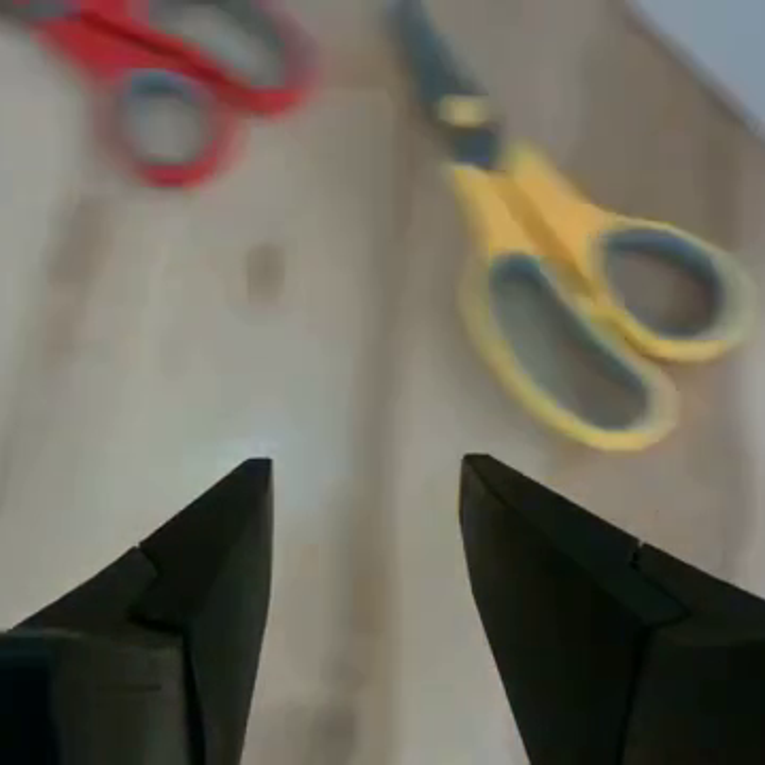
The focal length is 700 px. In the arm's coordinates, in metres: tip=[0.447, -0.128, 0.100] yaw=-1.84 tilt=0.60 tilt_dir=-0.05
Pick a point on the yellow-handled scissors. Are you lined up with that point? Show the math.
Yellow-handled scissors: pixel (557, 245)
Spot straight below the gripper: (402, 520)
Offset right in the picture ≈ 0.049 m
Offset up in the picture ≈ 0.081 m
Picture right, in the arm's axes = (cos(yaw), sin(yaw)) = (cos(-1.84), sin(-1.84)) = (-0.266, -0.964)
Picture up, in the arm's axes = (-sin(yaw), cos(yaw)) = (0.964, -0.266)
Move = offset right × picture right + offset up × picture up = 0.049 × (-0.266, -0.964) + 0.081 × (0.964, -0.266) = (0.065, -0.069) m
Goal = tip + move = (0.447, -0.128) + (0.065, -0.069) = (0.512, -0.197) m
Distance to move = √(0.065² + (-0.069)²) = 0.095 m
Lined up (within 0.02 m)? 0.095 ≥ 0.02, so no
